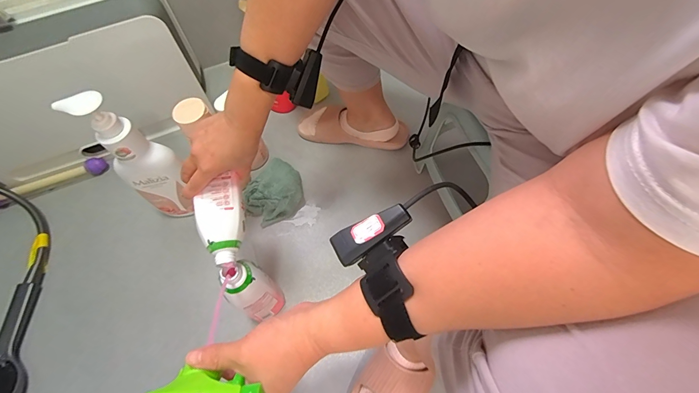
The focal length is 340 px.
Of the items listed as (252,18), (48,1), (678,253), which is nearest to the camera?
(678,253)

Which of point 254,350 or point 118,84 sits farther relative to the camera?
point 118,84

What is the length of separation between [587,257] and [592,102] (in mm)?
83

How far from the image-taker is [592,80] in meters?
0.181

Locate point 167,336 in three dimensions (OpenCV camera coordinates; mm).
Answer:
(-327, 251, 612)

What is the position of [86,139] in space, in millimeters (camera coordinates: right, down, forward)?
(-581, -125, 755)

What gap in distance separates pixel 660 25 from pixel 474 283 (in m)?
0.152

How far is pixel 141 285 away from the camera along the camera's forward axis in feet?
2.188

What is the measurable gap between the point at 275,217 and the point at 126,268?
31.4 cm

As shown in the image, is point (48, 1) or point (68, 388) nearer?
point (68, 388)

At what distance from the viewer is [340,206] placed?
724mm

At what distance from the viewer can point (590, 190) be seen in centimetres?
18.0

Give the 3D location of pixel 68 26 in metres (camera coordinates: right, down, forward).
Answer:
(-0.532, -0.323, 0.648)

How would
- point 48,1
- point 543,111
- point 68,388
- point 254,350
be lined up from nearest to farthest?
point 543,111, point 254,350, point 68,388, point 48,1

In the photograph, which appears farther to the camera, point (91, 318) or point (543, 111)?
point (91, 318)

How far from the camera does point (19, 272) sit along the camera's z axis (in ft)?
2.383

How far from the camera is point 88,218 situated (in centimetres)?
73.7

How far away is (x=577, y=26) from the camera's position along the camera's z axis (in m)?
0.183

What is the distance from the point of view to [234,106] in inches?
16.02

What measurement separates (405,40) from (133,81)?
0.574m

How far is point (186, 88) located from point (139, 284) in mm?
420

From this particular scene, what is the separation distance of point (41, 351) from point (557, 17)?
0.868m

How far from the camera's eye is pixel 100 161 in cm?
79.3
